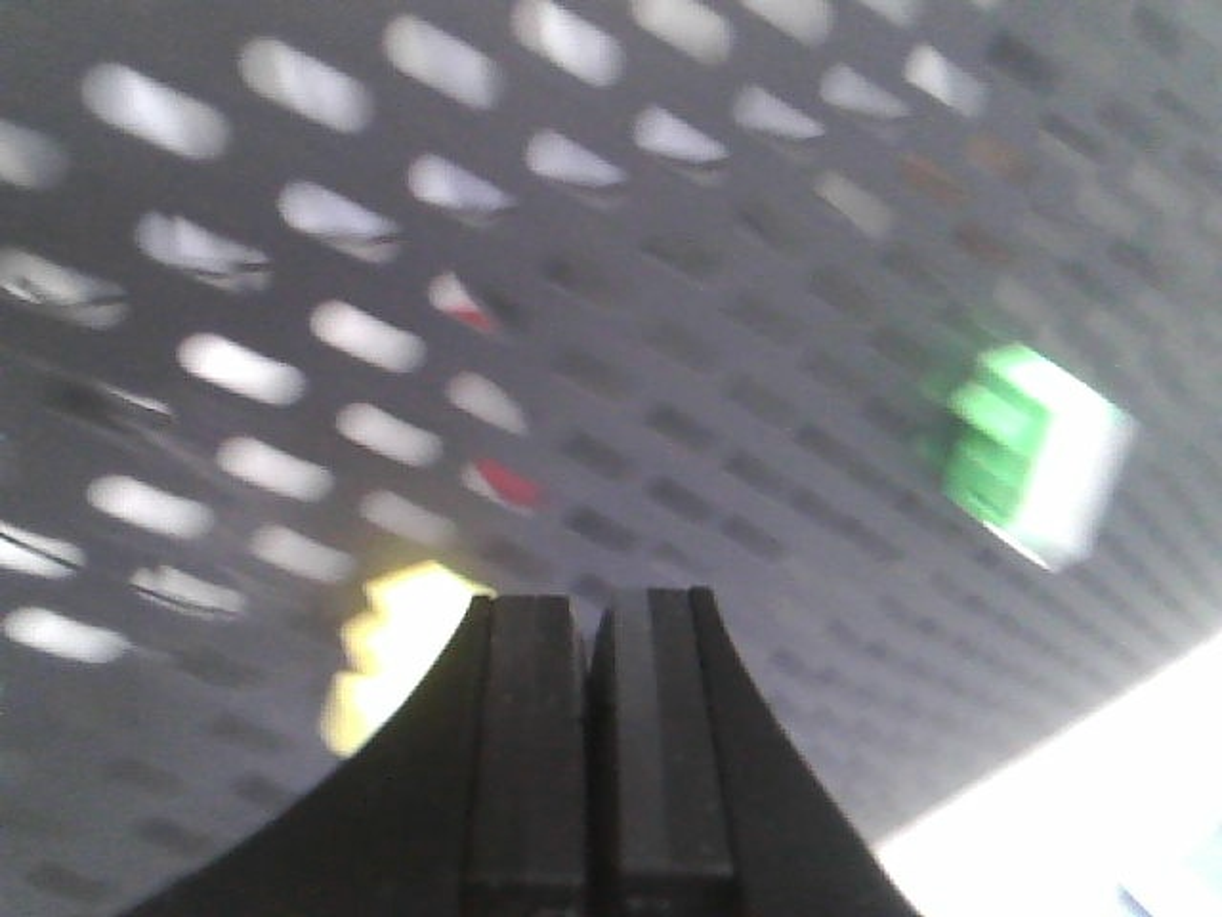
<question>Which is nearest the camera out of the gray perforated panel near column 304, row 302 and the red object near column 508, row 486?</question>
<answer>the gray perforated panel</answer>
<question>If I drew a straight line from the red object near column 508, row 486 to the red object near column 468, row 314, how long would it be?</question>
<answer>around 34 millimetres</answer>
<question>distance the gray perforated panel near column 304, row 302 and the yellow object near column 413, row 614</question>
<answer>around 58 millimetres</answer>
